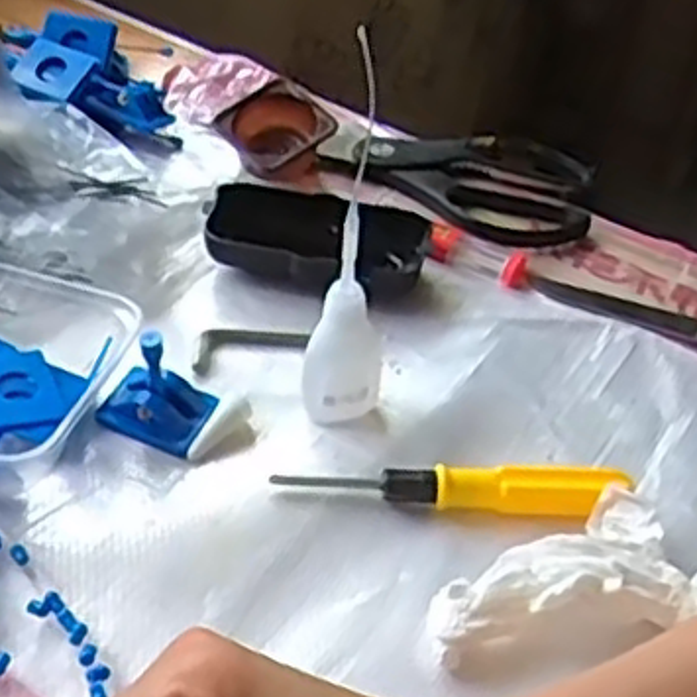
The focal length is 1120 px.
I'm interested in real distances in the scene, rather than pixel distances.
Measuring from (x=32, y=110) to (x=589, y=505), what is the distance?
35.0 centimetres

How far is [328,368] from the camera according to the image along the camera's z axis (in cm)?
47.3

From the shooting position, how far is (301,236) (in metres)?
0.57

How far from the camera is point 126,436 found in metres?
0.47

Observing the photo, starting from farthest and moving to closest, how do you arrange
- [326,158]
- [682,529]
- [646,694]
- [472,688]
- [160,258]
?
[326,158], [160,258], [682,529], [472,688], [646,694]

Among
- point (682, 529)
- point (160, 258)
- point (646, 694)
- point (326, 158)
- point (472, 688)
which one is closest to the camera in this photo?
point (646, 694)

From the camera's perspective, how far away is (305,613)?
1.351ft

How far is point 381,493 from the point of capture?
45.3cm

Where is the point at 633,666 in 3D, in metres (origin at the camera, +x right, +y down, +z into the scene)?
(0.082, 0.092, 0.329)

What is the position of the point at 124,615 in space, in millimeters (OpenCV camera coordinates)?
(-81, 96, 399)

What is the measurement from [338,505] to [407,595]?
48mm

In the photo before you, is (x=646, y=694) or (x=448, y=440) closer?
(x=646, y=694)

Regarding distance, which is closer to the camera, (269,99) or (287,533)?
(287,533)

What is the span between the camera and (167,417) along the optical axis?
465 mm

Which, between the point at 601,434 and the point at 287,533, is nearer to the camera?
the point at 287,533

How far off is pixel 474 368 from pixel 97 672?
230mm

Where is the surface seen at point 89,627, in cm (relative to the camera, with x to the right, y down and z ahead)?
(-9.3, 10.0, 39.5)

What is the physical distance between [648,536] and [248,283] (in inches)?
8.85

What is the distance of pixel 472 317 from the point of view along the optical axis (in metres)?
0.55

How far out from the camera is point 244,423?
47.6 cm

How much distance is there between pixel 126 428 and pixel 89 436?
0.66 inches

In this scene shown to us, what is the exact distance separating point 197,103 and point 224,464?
299mm

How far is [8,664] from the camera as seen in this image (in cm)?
37.7
